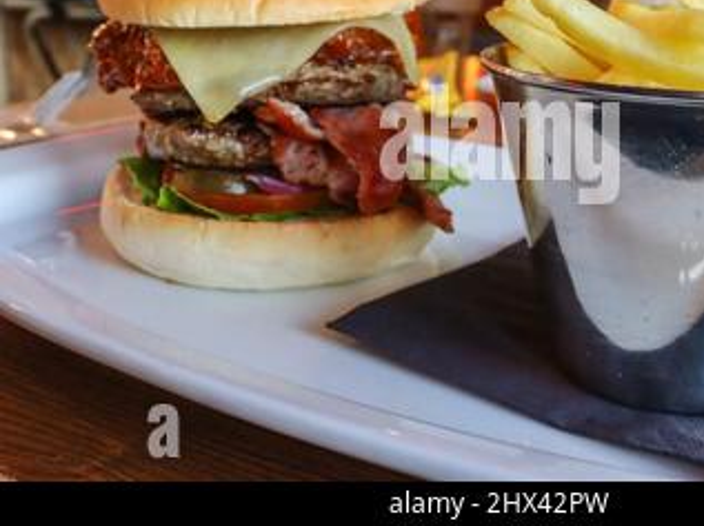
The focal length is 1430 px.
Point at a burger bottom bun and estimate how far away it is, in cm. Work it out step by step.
Location: (256, 243)
Opposite edges: (105, 234), (416, 251)
Apparent size = √((416 − 105)² + (251 − 234)²) = 311 px
True size ≈ 9.2 cm
Depth = focal length × true size / apparent size = 1430 × 9.2 / 311 = 42.3 cm
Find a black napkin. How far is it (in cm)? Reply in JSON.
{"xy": [529, 378], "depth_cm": 34.8}
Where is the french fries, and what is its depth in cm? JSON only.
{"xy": [691, 38], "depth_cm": 31.4}
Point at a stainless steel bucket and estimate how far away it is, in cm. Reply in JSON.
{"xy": [691, 231], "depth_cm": 32.0}
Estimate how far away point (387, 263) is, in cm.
44.2
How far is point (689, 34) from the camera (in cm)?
31.4
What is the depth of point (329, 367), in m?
0.36
